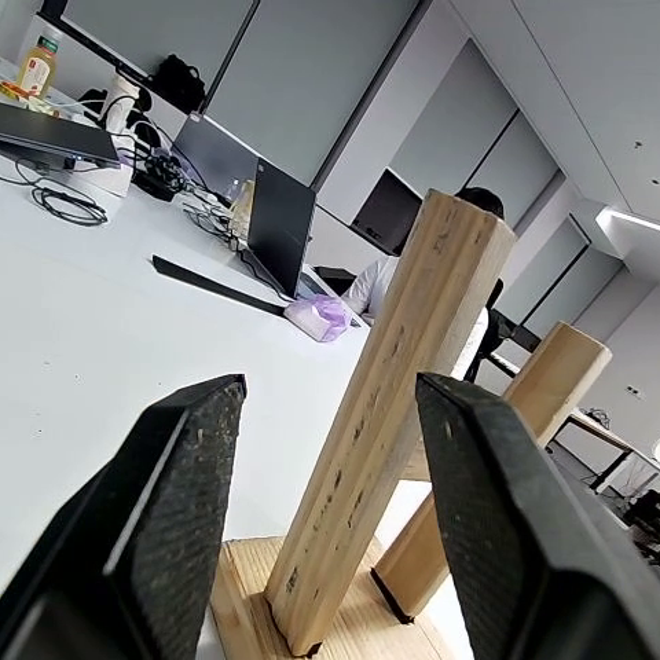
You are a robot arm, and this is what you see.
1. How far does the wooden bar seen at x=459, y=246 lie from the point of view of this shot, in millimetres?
141
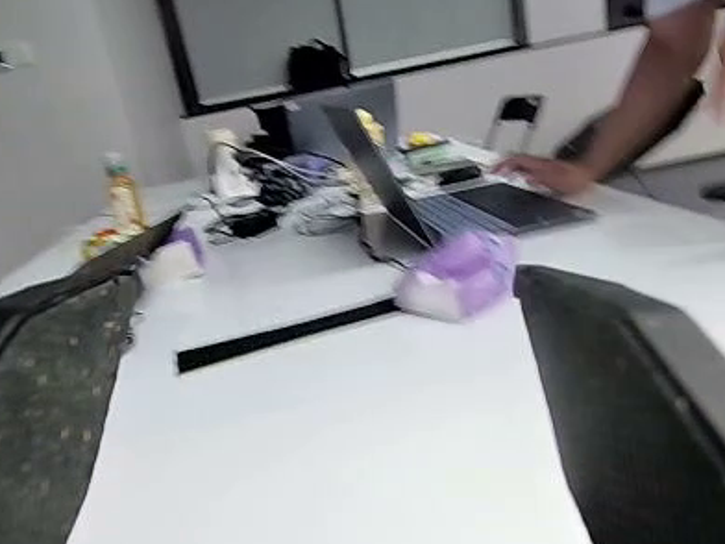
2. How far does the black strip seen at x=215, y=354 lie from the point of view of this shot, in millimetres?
619
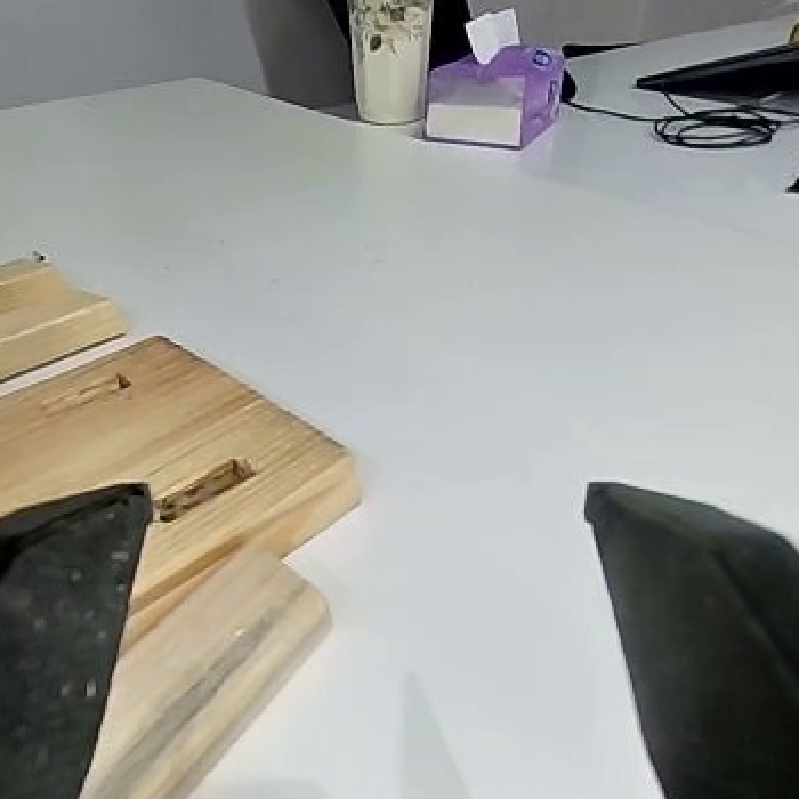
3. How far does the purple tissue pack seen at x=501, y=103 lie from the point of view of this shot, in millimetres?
615
